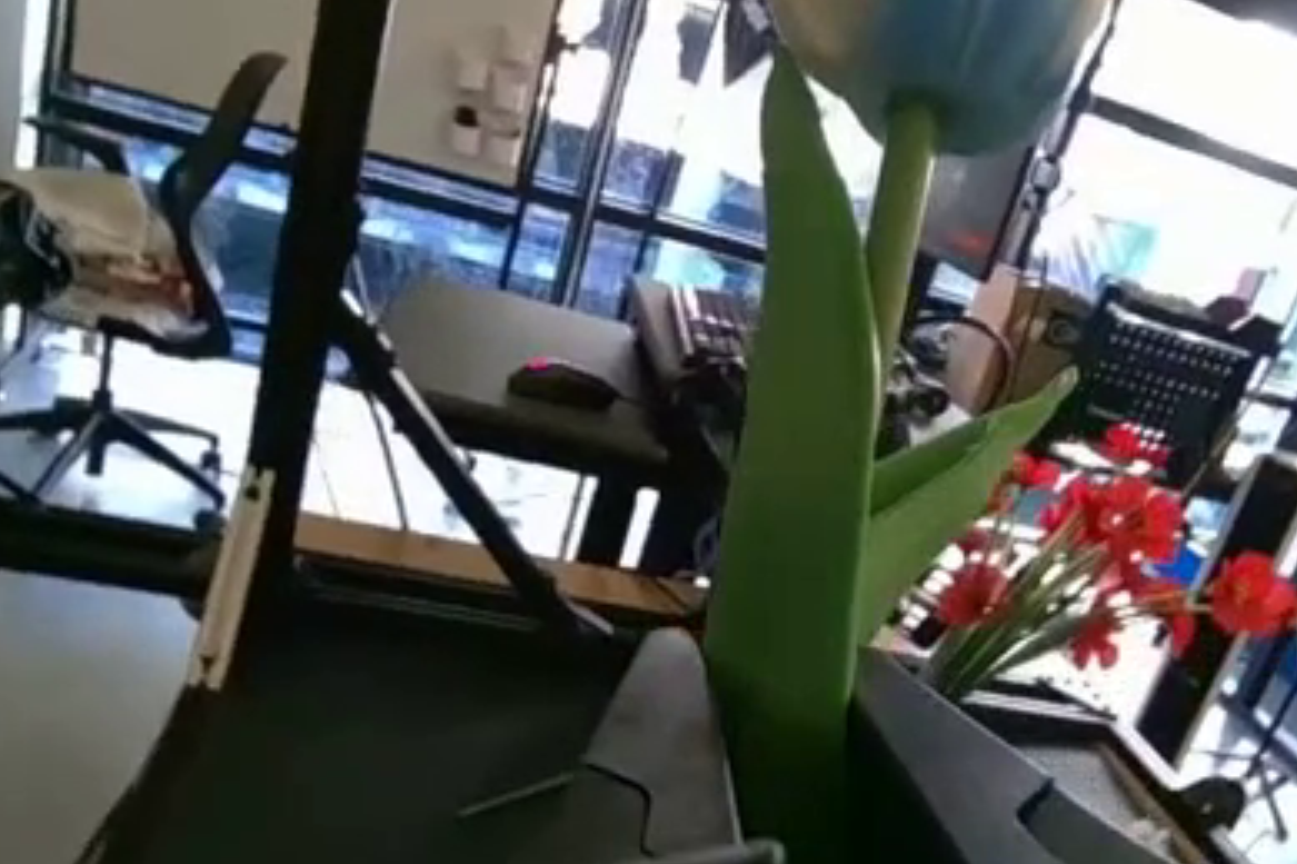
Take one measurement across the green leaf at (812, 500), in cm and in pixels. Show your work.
Actual size ≈ 1.3 cm
Edge pixels: (731, 493), (864, 505)
Apparent size = √((864 - 731)² + (505 - 493)²) = 134 px
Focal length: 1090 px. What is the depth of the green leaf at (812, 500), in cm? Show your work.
Depth = focal length × actual size / apparent size = 1090 × 1.3 / 134 = 10.6 cm
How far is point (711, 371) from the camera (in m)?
1.037
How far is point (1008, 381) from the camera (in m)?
2.817
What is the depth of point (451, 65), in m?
3.030
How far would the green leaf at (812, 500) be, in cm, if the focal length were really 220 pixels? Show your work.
Depth = focal length × actual size / apparent size = 220 × 1.3 / 134 = 2.1 cm
